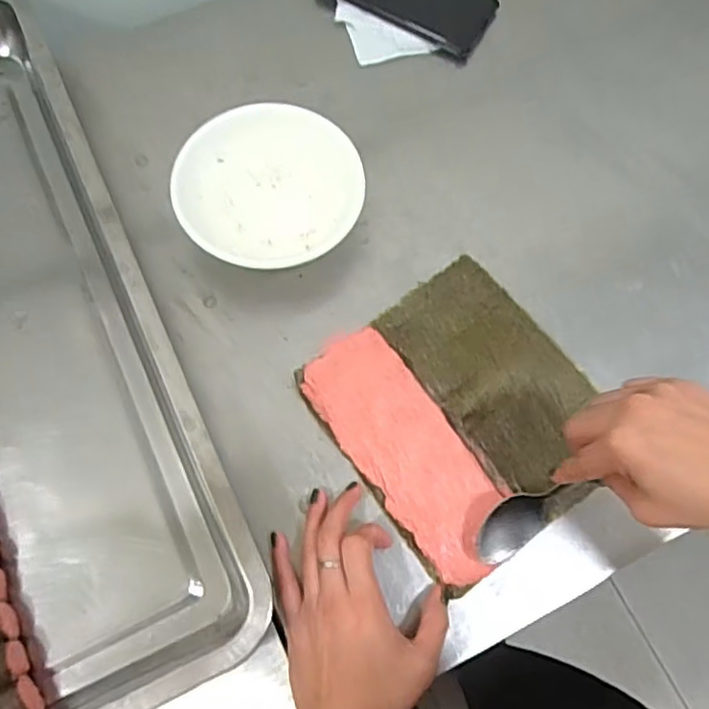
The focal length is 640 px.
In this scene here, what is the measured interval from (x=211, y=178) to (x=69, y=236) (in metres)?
0.13

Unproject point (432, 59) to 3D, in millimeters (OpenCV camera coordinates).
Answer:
(73, -274, 598)

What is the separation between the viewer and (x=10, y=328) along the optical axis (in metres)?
0.50

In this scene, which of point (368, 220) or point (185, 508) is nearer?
point (185, 508)

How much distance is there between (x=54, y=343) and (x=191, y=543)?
0.609 feet

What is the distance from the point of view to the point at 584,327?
51.5cm

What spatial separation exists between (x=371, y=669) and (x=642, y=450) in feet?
0.67

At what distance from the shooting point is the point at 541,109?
1.928 feet

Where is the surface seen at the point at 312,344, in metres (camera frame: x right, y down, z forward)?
(-0.032, -0.008, 0.495)

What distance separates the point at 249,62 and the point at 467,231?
0.832 feet

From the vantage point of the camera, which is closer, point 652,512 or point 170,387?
point 652,512

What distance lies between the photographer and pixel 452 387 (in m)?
0.49

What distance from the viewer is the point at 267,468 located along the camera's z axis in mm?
466

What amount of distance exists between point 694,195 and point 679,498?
34.5 centimetres

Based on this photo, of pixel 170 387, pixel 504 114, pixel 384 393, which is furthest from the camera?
pixel 504 114

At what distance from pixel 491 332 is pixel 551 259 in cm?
8.9

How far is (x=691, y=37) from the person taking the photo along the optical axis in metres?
0.61

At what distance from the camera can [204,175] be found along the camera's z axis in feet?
1.66

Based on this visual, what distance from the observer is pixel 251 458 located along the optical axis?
468 millimetres

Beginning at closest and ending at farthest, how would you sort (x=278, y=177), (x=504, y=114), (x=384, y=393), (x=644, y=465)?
(x=644, y=465) → (x=384, y=393) → (x=278, y=177) → (x=504, y=114)

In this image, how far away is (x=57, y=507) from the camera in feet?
1.49

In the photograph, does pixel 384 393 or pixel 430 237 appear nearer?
pixel 384 393

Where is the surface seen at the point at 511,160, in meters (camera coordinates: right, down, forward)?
(0.139, -0.172, 0.568)
